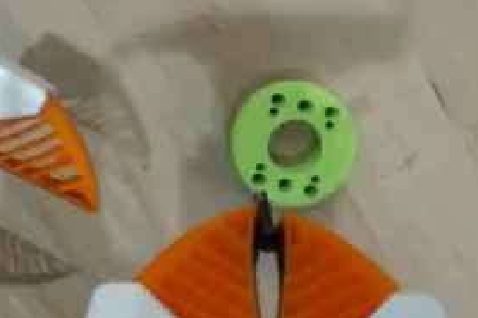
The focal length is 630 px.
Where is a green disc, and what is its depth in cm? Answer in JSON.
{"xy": [293, 145], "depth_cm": 45.4}
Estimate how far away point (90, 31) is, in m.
0.429
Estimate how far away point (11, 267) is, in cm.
46.5
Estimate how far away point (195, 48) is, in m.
0.437
